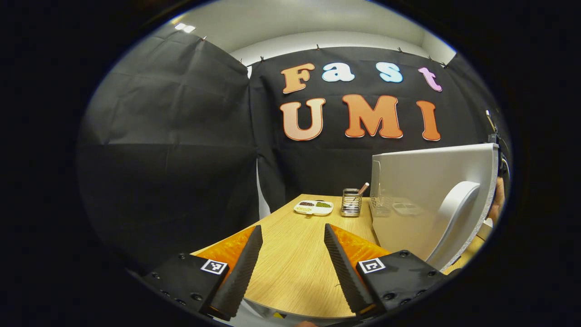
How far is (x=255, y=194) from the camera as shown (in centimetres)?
103.3

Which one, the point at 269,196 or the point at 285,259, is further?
the point at 269,196

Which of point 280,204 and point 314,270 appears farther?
point 280,204

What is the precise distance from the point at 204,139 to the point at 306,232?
2.198 ft

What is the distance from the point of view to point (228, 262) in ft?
0.238

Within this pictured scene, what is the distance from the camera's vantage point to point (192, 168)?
577 mm

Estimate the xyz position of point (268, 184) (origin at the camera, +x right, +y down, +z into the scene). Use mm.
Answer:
(-164, 158, 1081)

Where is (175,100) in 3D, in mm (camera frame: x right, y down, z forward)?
(-553, -358, 469)

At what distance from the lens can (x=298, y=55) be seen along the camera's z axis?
3.035ft

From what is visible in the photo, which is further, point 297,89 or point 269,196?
point 269,196

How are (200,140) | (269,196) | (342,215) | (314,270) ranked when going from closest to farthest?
(314,270) < (342,215) < (200,140) < (269,196)

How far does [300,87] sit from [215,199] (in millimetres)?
1005

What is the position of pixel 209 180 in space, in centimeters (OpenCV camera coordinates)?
(-41.7, 8.5, 67.5)

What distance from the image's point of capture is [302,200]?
0.708 m

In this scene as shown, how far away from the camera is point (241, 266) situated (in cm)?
7.0

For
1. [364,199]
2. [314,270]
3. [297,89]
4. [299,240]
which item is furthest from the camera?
[297,89]

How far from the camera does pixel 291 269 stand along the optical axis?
22.6cm

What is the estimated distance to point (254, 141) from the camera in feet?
3.395

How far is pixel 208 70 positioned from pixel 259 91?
0.487 meters

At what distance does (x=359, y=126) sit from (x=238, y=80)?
38.76 inches

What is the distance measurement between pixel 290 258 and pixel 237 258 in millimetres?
251

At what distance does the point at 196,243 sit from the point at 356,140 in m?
1.141

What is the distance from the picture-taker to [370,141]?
76.8cm
